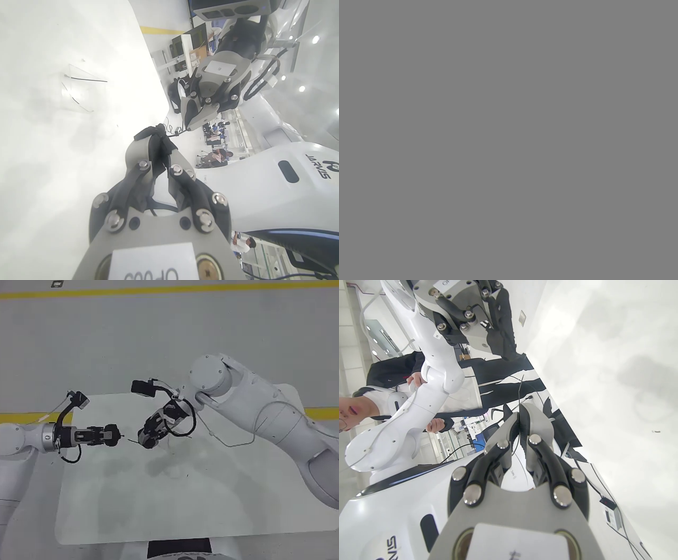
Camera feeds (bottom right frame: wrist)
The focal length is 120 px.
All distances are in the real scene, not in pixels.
Question: Based on this photo, what's the distance between the spot at pixel (410, 402) and the spot at pixel (481, 420)?
Answer: 156.0 inches

Question: Say how far the spot at pixel (615, 439) is from the spot at pixel (494, 367).
Answer: 31.1 inches

Question: What distance separates the spot at pixel (605, 531) from the spot at pixel (532, 439)?
Answer: 82.3 inches

